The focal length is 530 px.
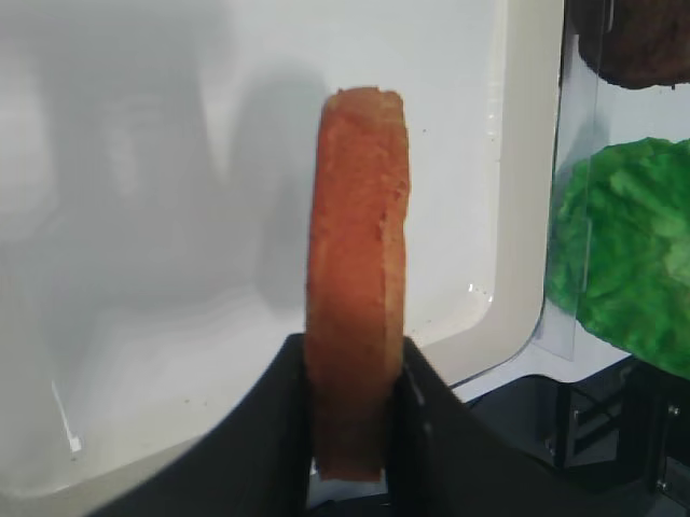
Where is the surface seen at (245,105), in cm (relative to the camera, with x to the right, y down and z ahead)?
(-3.5, -4.5, 18.5)

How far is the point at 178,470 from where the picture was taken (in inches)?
2.66

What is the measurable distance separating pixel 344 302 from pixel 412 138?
147 mm

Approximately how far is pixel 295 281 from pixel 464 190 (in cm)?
9.1

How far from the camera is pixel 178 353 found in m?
0.197

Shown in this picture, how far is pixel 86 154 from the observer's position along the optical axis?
0.543 ft

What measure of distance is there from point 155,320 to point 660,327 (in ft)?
0.789

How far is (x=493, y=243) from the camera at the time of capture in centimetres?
26.6

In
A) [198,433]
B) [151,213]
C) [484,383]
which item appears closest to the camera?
[151,213]

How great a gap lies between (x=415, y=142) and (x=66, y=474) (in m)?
0.181

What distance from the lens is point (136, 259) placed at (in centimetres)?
18.1

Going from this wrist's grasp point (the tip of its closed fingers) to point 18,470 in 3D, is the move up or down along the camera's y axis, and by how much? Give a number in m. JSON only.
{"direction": "down", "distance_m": 0.051}

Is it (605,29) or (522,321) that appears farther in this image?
(522,321)

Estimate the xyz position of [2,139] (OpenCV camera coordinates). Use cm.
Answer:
(-9.9, -2.8, 15.4)

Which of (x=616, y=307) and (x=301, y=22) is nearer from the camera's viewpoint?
(x=301, y=22)

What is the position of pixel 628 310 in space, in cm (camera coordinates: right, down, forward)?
(14.7, 4.0, 27.8)

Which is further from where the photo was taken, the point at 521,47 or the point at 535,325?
the point at 535,325

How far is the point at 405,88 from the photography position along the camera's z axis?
0.215 meters

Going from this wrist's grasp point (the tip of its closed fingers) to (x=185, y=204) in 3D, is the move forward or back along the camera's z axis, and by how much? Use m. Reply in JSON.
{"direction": "forward", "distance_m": 0.063}

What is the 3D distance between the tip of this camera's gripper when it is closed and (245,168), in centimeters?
9.5

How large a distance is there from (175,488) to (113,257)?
129 mm

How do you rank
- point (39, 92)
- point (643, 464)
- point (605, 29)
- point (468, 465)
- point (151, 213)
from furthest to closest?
point (643, 464) → point (605, 29) → point (151, 213) → point (39, 92) → point (468, 465)

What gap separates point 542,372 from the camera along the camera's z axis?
32.6 cm

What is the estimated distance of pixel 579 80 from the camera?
0.830ft

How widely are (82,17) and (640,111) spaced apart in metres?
0.278

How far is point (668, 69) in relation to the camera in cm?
21.1

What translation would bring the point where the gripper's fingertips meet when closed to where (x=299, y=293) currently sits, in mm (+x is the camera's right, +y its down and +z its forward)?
(-20, -4, 95)
